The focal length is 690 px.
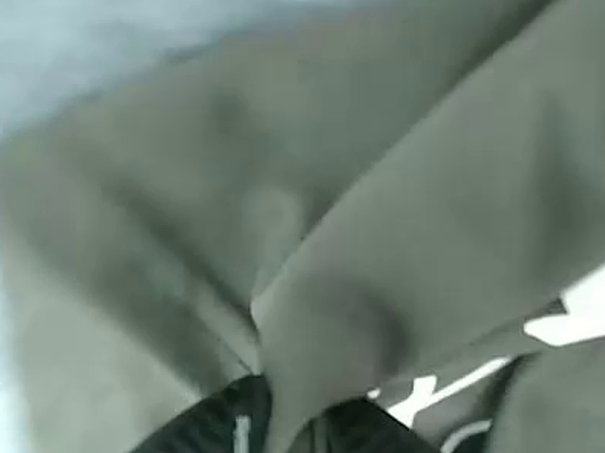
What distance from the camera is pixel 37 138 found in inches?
4.64

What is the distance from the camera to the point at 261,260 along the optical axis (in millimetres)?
130

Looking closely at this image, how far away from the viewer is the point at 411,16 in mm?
119

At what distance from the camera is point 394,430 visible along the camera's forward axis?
0.11m

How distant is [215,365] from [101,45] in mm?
62

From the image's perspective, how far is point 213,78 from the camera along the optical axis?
0.392 feet

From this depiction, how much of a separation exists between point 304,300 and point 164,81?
0.150 feet

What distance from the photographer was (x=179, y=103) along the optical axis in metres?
0.12

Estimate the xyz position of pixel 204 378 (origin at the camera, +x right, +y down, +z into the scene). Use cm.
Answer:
(-1.9, 3.0, 13.7)

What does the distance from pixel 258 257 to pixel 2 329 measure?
5.1cm

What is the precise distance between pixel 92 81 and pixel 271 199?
3.5 centimetres

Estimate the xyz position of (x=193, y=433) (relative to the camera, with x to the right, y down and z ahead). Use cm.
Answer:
(-1.7, 3.3, 10.8)

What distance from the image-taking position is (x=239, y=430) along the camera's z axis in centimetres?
11.2

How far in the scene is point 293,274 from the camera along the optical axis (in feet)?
0.42

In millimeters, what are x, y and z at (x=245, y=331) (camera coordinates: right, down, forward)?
(-11, 20, 135)

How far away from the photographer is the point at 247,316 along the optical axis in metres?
0.13
